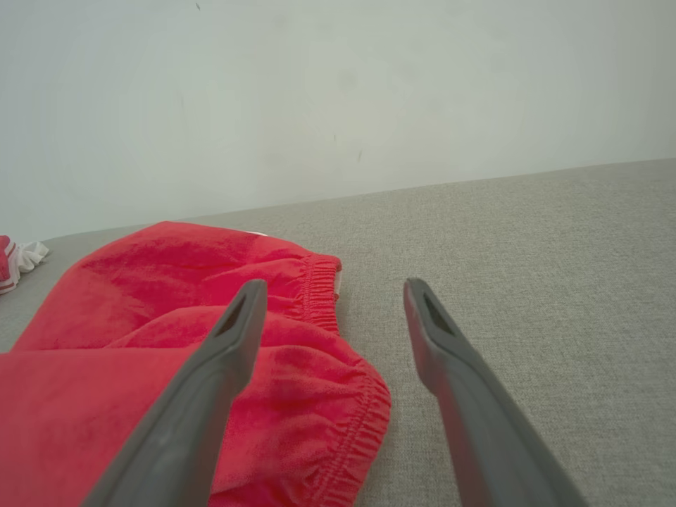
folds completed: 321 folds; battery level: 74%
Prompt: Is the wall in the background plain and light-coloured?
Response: Yes, it is.

Prompt: Estimate the distance from the camera to the surface at (x=327, y=310).
Response: Looks like 186 mm.

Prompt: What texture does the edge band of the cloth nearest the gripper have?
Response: Ribbed

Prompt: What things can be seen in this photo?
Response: Crumpled red fabric, a bit of red and white cloth at the left edge, a grey surface, a pale wall and two gripper fingers.

Prompt: Has the surface at (x=514, y=295) got more than 100 mm of space between it and the camera? Write 1 for yes and 0 for no.
Response: 1

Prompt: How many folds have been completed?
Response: 321 folds

